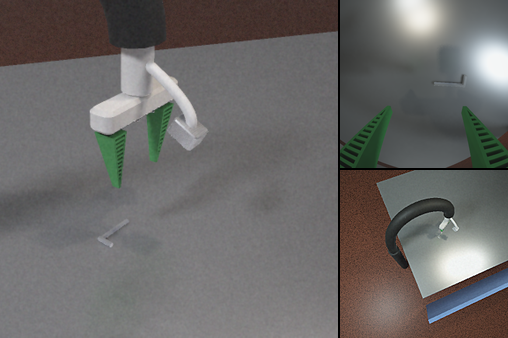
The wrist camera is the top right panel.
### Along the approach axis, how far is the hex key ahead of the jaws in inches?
3.0 inches.

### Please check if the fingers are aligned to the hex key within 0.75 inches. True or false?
False.

